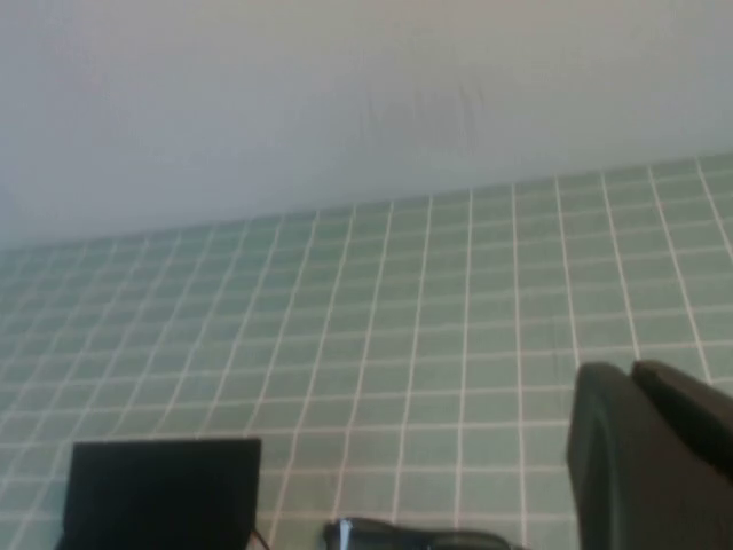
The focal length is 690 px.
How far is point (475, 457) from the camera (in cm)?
58.1
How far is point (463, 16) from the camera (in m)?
0.73
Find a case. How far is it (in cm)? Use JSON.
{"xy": [159, 486], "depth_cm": 56.2}
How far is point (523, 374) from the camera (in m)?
0.64
